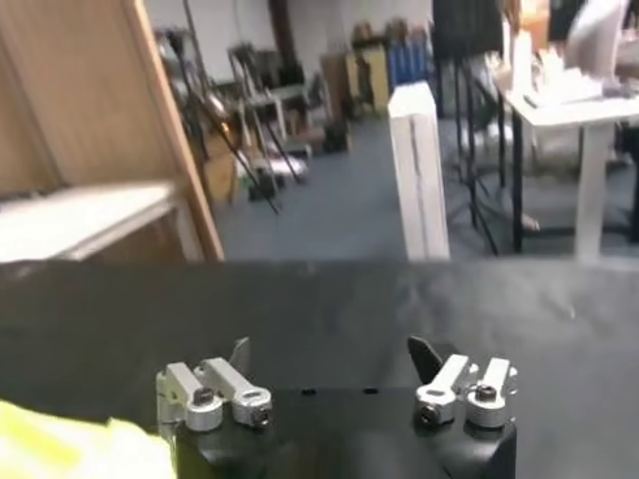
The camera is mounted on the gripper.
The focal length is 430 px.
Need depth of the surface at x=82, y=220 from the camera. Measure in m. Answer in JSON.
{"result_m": 1.22}
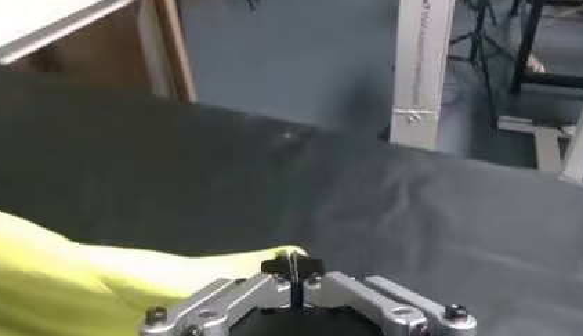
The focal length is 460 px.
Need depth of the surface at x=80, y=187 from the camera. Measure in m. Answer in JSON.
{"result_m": 0.44}
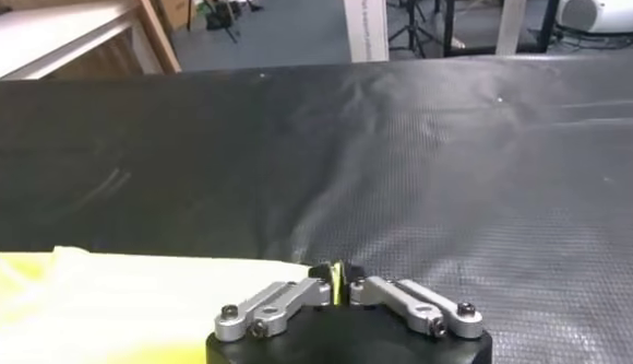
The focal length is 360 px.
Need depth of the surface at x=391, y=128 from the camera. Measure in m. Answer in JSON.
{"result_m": 0.34}
